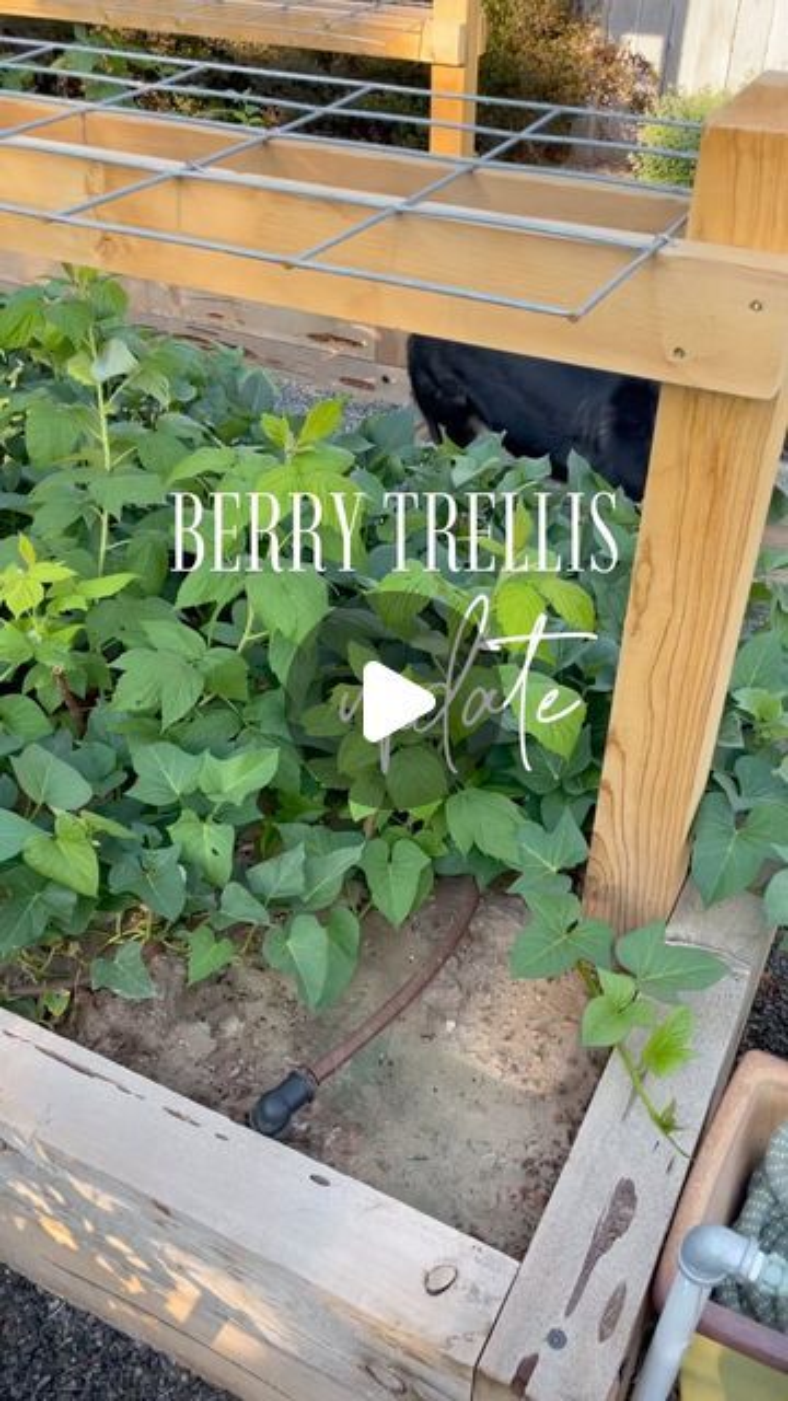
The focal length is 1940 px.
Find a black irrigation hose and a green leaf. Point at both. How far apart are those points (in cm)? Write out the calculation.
Black irrigation hose: pixel (364, 1034), depth: about 179.4 cm
Green leaf: pixel (666, 964), depth: about 173.5 cm
Gap in the image plane: about 28.1 cm
Depth gap = 179.4 - 173.5 = 5.9 cm
Straight-line distance = sqrt(gap in the image plane^2 + depth gap^2) = sqrt(28.1^2 + 5.9^2) = 28.7 cm
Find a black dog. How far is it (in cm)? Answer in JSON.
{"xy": [537, 408], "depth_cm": 315.4}
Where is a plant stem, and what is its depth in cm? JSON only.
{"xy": [106, 458], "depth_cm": 199.1}
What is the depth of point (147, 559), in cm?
199.6
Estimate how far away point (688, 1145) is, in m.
1.682
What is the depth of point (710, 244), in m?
1.444
